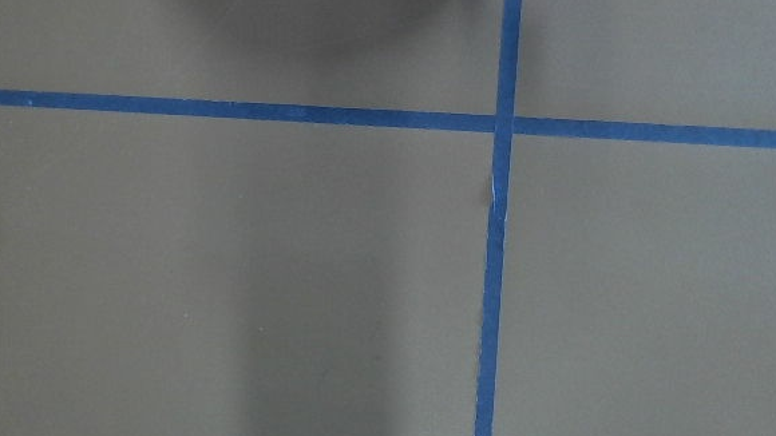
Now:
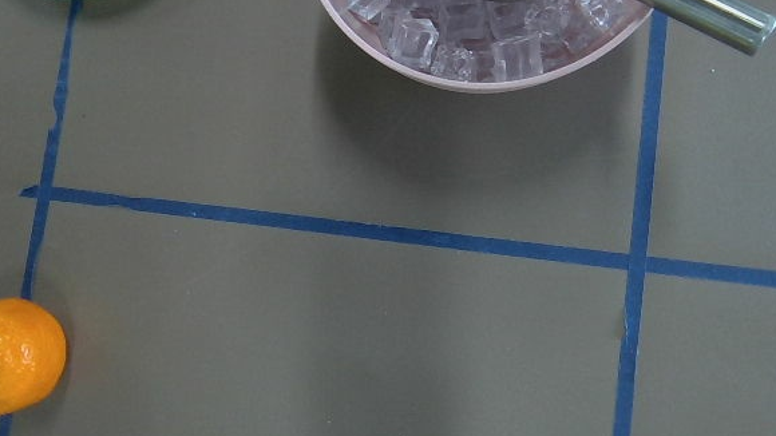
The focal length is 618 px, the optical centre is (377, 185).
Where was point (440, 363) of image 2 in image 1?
[301, 244]
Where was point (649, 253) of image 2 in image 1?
[516, 113]
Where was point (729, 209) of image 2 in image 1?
[600, 60]
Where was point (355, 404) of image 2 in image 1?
[213, 294]
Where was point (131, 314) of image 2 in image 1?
out of view
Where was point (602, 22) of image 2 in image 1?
out of view
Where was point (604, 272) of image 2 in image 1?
[469, 136]
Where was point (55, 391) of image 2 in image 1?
out of view
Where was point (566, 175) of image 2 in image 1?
[427, 35]
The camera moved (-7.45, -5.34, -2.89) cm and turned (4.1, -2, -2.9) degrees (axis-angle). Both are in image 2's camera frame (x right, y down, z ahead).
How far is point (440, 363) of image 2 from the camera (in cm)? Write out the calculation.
Match in image 1: (301, 244)
Lens distortion: small
Without the rotation = (301, 244) rotated by (-4.1, 2, 2.9) degrees = (318, 285)
Disparity in x = 318 - 440 = -122 px
Pixels from centre = 318 - 377 = -59 px
Depth = (focal length * move right - pixels from centre * move ahead) / disparity = (618 * (-7.45) - (-59) * (-2.89)) / (-122) = (-4604.1 - 170.51) / (-122) = -4774.61 / (-122) = 39.1 cm
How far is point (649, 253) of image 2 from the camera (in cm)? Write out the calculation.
Match in image 1: (516, 113)
Lens distortion: small
Without the rotation = (516, 113) rotated by (-4.1, 2, 2.9) degrees = (540, 165)
Disparity in x = 540 - 649 = -109 px
Pixels from centre = 540 - 377 = 163 px
Depth = (focal length * move right - pixels from centre * move ahead) / disparity = (618 * (-7.45) - 163 * (-2.89)) / (-109) = (-4604.1 - (-471.07)) / (-109) = -4133.03 / (-109) = 37.9 cm
